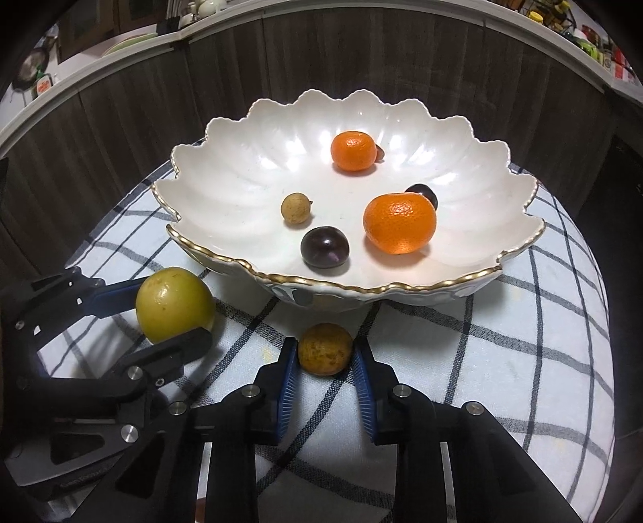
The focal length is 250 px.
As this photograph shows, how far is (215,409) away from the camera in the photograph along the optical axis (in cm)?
7.1

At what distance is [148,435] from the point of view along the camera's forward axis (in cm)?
4.9

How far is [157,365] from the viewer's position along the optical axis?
8.7 cm

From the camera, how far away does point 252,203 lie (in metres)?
0.200

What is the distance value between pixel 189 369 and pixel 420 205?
16.7 cm

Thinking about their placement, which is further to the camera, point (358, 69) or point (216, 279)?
point (358, 69)

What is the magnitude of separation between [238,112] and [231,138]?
70.4 centimetres

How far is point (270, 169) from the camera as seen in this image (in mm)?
233

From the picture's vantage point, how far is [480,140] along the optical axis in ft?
1.560

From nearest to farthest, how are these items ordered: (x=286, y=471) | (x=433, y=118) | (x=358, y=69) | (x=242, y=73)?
(x=286, y=471)
(x=433, y=118)
(x=358, y=69)
(x=242, y=73)

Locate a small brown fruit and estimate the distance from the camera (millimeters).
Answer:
[324, 348], 109 millimeters

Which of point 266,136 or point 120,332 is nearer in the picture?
point 120,332

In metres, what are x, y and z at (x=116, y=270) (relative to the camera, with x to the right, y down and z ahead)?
(-0.193, -0.007, 0.171)

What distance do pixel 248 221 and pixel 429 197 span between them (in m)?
0.140

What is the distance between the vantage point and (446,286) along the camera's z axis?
0.076 m

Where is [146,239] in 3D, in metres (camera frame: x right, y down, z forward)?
(-0.172, -0.038, 0.192)

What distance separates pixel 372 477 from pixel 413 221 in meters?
0.137

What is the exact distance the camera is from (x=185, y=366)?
0.124 m
